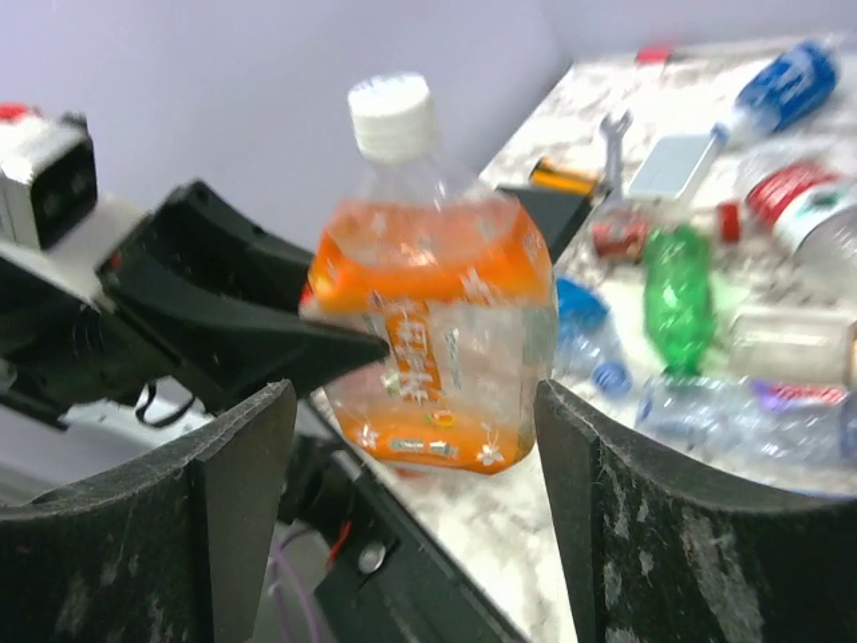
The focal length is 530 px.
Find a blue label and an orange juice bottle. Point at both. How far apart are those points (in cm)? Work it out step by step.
Blue label: pixel (798, 81), depth ≈ 53.5 cm
Orange juice bottle: pixel (433, 261), depth ≈ 19.4 cm
Gap in the image plane ≈ 44.1 cm
Depth gap = 53.5 - 19.4 = 34.1 cm
Total distance = √(gap in the image plane² + depth gap²) = √(44.1² + 34.1²) = 55.7 cm
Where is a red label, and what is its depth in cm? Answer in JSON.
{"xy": [769, 200], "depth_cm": 47.7}
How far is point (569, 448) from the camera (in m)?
0.112
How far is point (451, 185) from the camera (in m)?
0.189
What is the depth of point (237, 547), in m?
0.107
